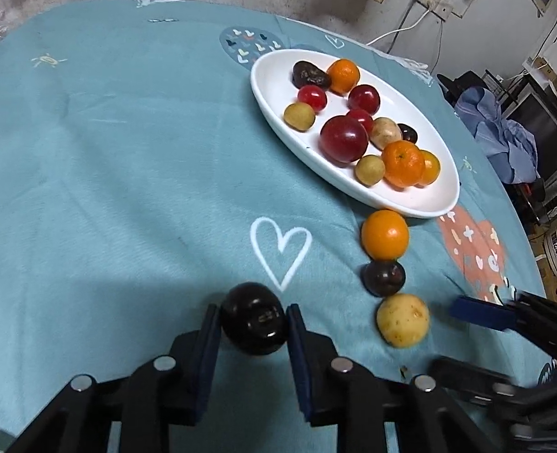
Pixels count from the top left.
<question>farther from camera: the spot at 164,226 or the spot at 320,124? Answer in a sentence.</question>
<answer>The spot at 320,124 lies farther out.</answer>
<question>So how far is the spot at 232,50 from the spot at 375,51 (millimeters)? Tell me briefly.</question>
<answer>Straight line: 404 millimeters.</answer>
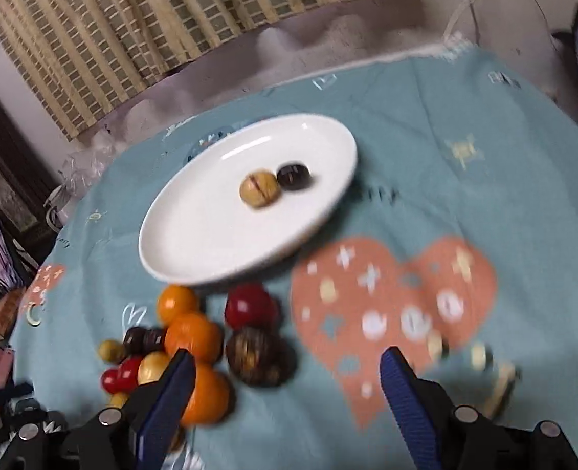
<question>farther from camera: the spot at 114,370 or the spot at 216,29? Answer in a sentence.</question>
<answer>The spot at 216,29 lies farther out.</answer>
<question>So how far is the spot at 470,436 from the spot at 551,200 (millimeters)? Tell me briefly.</question>
<answer>Straight line: 219 millimeters.</answer>
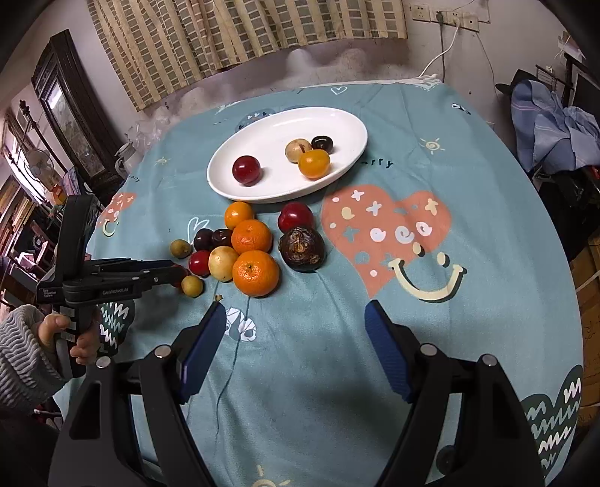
<question>farther from camera: the spot at 259,72 or the spot at 399,171? Answer in a sentence.</question>
<answer>The spot at 259,72 lies farther out.</answer>
<question>So how far is the spot at 409,67 from the spot at 278,264 (millimeters)? Tell me briefly.</question>
<answer>Straight line: 1092 millimeters.</answer>
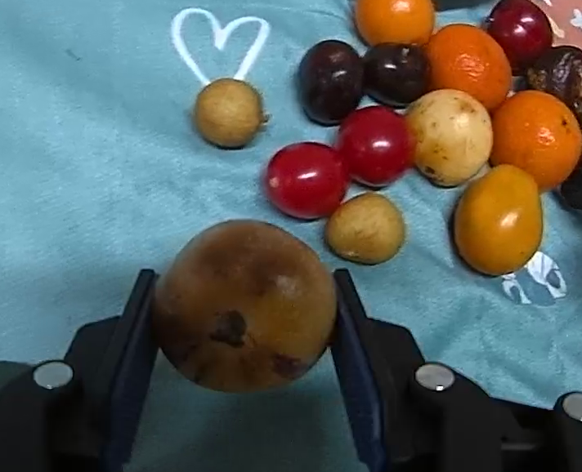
<question>So how far is the spot at 272,214 from the spot at 212,131 (millimeters)? Tell me briefly.</question>
<answer>Straight line: 37 millimeters.</answer>
